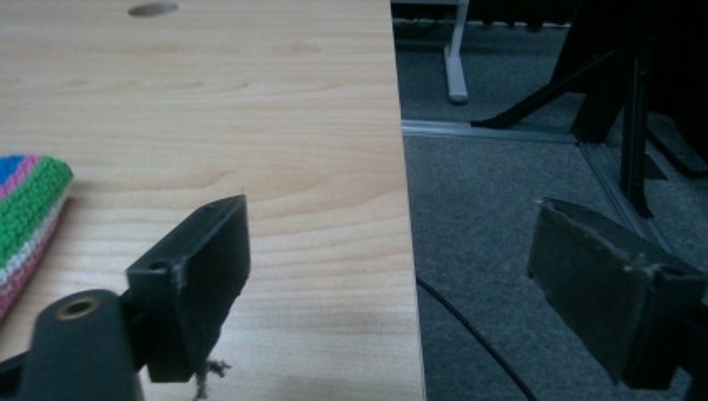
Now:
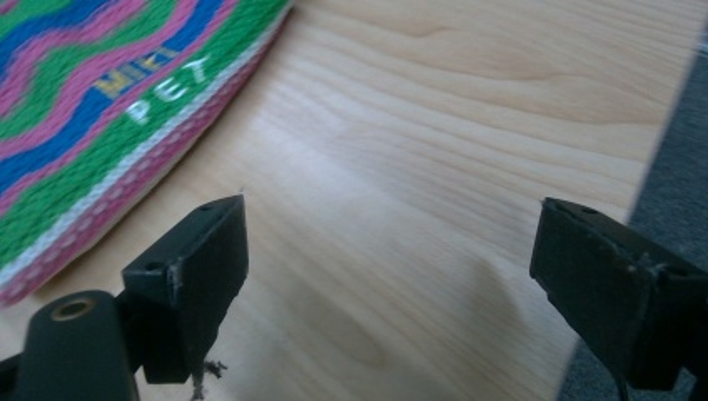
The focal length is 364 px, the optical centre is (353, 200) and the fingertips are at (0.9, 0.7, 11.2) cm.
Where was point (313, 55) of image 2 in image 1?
[103, 234]
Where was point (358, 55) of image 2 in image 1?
[152, 219]
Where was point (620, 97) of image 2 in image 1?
[372, 178]
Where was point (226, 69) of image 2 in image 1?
out of view
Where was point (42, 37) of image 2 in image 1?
out of view
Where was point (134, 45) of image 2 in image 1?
out of view
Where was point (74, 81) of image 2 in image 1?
out of view
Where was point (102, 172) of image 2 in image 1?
out of view
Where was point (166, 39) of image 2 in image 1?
out of view
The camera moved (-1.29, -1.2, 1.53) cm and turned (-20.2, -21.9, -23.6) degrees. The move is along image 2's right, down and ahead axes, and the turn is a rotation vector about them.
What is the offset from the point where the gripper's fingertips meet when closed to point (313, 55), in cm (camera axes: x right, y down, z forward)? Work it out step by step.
In image 1: (103, 234)
Lens distortion: small
Corrected for the turn = (103, 234) rotated by (20.2, 21.9, 23.6) degrees = (291, 42)
Disparity in x = 291 - 313 = -22 px
Pixels from centre = 291 - 353 = -62 px
Depth = (focal length * move right - pixels from centre * move ahead) / disparity = (364 * (-1.29) - (-62) * 1.53) / (-22) = (-469.56 - (-94.86)) / (-22) = -374.7 / (-22) = 17.0 cm
Right of the camera = (x - centre x) * depth / focal length = (313 - 353) * 17.0 / 364 = -1.9 cm
Down from the camera = (y - centre y) * depth / focal length = (55 - 200) * 17.0 / 364 = -6.8 cm
From the fingertips = (right, down, depth) - fingertips = (-1.9, -6.8, 17.0) - (0.9, 0.7, 11.2) = (-2.8, -7.5, 5.8) cm
Between the fingers? no
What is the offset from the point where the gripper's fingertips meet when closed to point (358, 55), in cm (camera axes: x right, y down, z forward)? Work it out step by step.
In image 1: (152, 219)
Lens distortion: small
Corrected for the turn = (152, 219) rotated by (20.2, 21.9, 23.6) degrees = (332, 42)
Disparity in x = 332 - 358 = -26 px
Pixels from centre = 332 - 353 = -21 px
Depth = (focal length * move right - pixels from centre * move ahead) / disparity = (364 * (-1.29) - (-21) * 1.53) / (-26) = (-469.56 - (-32.13)) / (-26) = -437.43 / (-26) = 16.8 cm
Right of the camera = (x - centre x) * depth / focal length = (358 - 353) * 16.8 / 364 = 0.2 cm
Down from the camera = (y - centre y) * depth / focal length = (55 - 200) * 16.8 / 364 = -6.7 cm
From the fingertips = (right, down, depth) - fingertips = (0.2, -6.7, 16.8) - (0.9, 0.7, 11.2) = (-0.7, -7.4, 5.6) cm
Between the fingers? no
